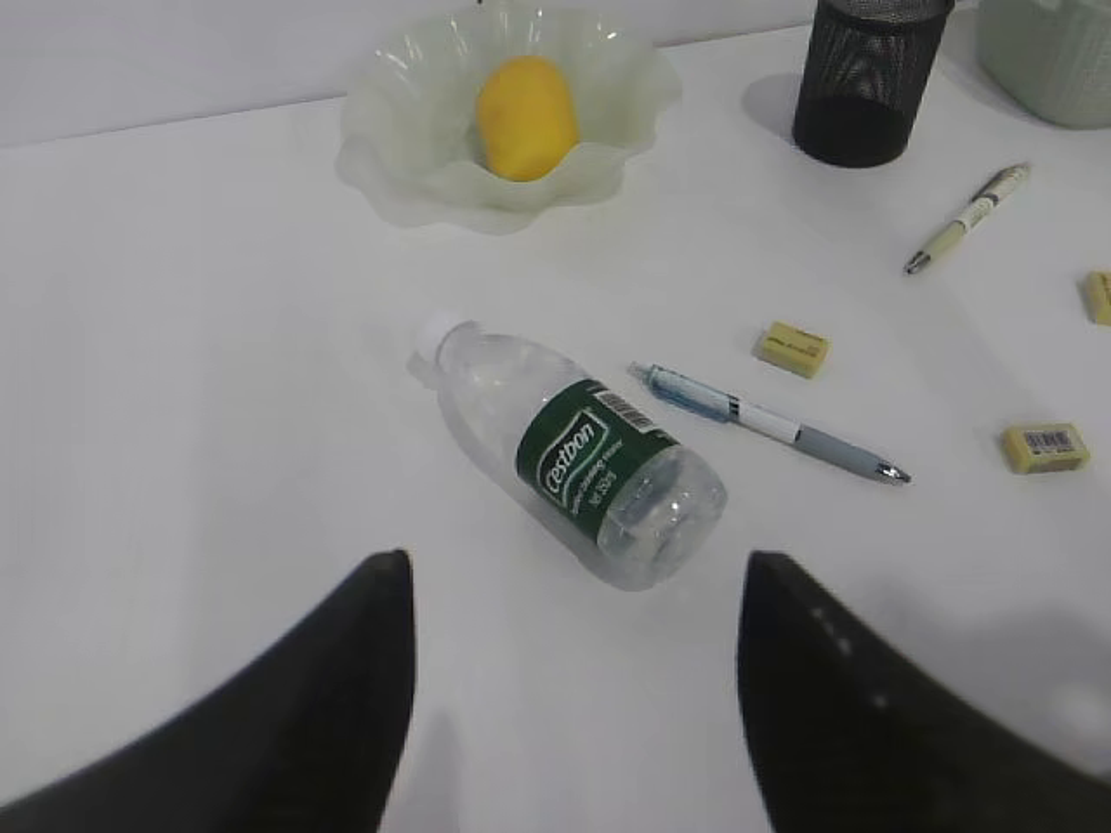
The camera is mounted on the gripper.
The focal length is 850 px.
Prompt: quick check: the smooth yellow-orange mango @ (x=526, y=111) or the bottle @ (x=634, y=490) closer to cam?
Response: bottle

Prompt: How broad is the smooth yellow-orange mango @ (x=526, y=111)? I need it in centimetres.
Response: 6

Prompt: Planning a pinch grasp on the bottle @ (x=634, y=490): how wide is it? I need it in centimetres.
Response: 6

